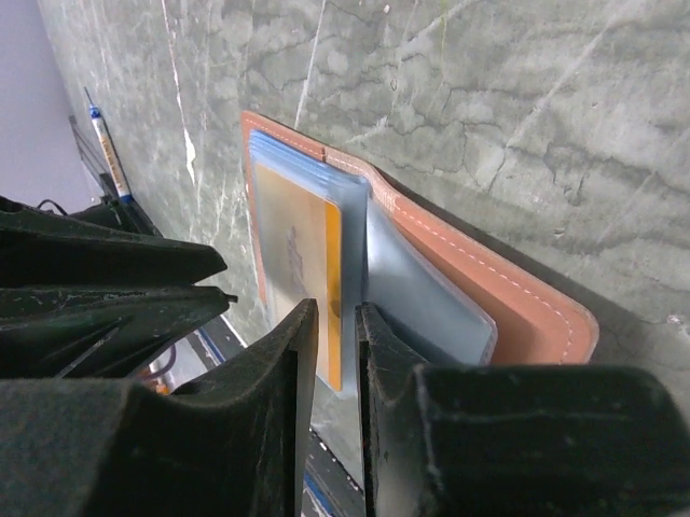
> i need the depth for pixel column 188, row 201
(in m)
Approx. 0.306 m.
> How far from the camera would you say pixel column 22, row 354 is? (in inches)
Approx. 6.0 in.
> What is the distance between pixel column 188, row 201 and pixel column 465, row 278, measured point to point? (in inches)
Approx. 9.8 in.
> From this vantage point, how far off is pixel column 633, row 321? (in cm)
Approx. 8.5 cm.
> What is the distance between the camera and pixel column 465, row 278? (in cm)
Approx. 11.2 cm.
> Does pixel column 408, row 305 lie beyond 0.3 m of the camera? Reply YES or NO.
NO.
